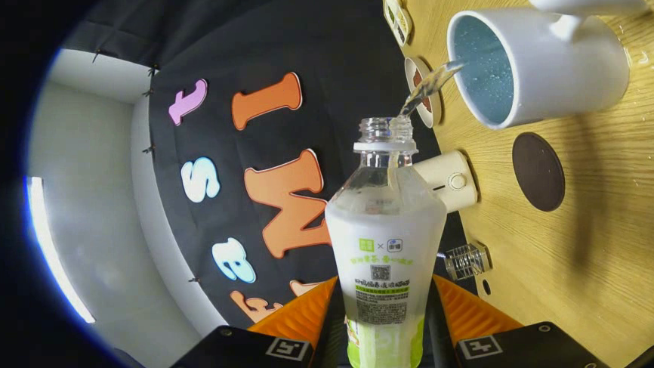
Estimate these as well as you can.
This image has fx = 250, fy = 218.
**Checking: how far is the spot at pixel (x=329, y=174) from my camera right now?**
740 mm

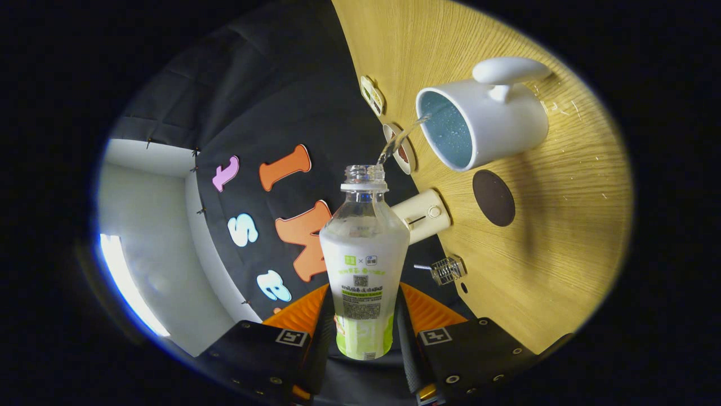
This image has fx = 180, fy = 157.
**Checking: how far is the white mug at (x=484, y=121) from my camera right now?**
62 mm

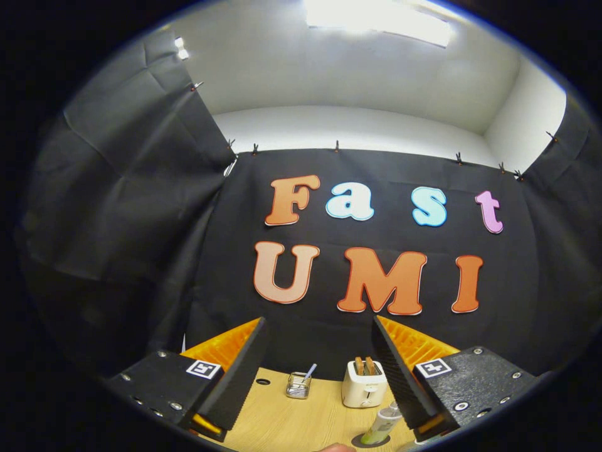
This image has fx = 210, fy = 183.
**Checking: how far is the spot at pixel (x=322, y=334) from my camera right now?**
660 mm

